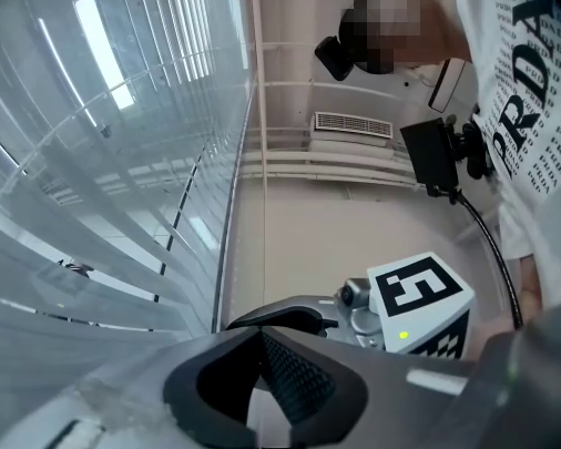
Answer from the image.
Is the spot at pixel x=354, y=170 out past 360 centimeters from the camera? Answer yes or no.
No.

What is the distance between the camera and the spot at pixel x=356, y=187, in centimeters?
I'd say 200.3 centimeters.

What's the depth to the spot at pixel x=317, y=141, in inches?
That's 57.4 inches.

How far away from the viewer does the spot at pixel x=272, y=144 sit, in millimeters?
It's 1674 millimeters away.

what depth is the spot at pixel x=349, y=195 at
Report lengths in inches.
Roughly 75.9 inches.

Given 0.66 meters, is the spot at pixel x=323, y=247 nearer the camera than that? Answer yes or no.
No.

